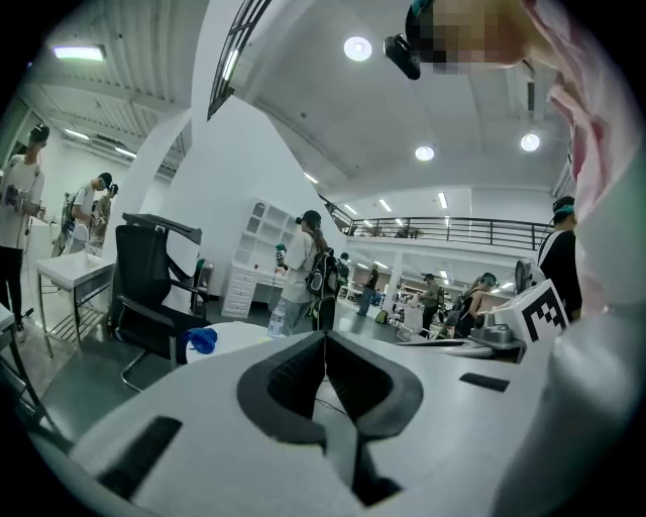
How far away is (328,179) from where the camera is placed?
730.6cm

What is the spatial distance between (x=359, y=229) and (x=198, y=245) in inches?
256.99

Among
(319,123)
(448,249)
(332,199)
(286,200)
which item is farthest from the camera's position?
(332,199)

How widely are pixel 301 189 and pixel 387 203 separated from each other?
566.2 centimetres

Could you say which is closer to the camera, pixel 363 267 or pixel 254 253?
pixel 254 253

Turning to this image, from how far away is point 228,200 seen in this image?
85.24 inches

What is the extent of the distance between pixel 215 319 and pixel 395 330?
4094 mm

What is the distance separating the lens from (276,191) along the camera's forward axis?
8.734ft

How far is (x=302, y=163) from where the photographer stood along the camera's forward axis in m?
6.59

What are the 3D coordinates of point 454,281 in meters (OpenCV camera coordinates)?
(5.799, 1.055, 5.372)

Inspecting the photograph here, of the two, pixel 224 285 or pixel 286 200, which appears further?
pixel 286 200

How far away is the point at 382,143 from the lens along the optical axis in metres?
4.53

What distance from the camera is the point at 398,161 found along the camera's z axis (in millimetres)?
4921

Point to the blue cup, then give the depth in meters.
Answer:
(201, 339), 0.427 meters

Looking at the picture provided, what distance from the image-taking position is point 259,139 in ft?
7.49

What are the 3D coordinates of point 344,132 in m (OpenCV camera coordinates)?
(0.831, -4.554, 4.623)

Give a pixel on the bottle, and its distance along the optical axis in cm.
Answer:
[277, 321], 66.9 cm

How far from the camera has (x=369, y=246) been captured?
5359 millimetres

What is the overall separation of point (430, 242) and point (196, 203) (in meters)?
5.42
